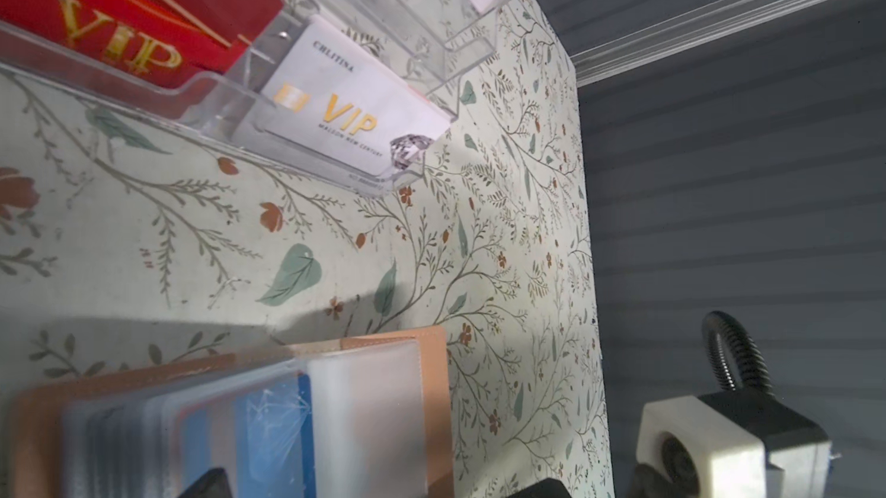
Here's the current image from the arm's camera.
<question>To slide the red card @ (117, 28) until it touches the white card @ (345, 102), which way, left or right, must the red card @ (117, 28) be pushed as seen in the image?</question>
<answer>right</answer>
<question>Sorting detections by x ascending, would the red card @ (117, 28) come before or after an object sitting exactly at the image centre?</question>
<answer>before</answer>
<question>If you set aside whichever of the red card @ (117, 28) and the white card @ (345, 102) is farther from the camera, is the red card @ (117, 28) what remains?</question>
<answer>yes</answer>
